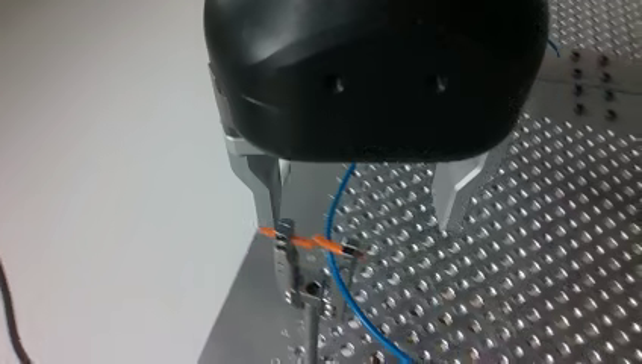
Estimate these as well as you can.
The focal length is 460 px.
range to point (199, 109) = 46 cm
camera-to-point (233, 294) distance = 33 cm
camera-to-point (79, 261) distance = 35 cm
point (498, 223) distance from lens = 37 cm
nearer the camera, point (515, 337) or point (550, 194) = point (515, 337)
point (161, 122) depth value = 44 cm
